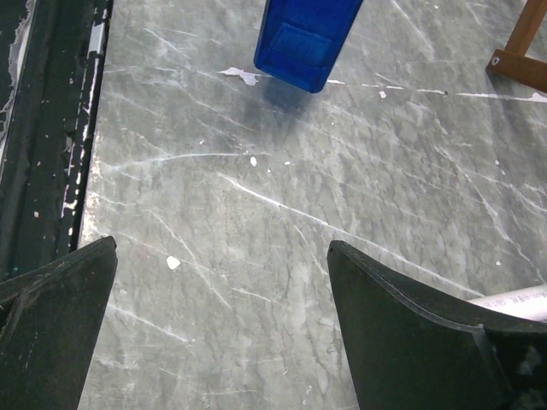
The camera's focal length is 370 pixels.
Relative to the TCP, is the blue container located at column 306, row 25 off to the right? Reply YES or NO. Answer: YES
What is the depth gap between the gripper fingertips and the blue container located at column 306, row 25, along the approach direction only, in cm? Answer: roughly 17.8 cm
